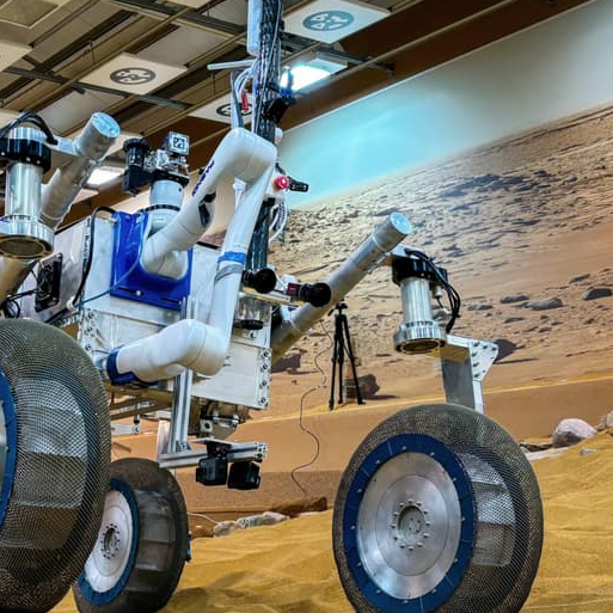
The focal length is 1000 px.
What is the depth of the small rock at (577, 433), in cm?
625.8
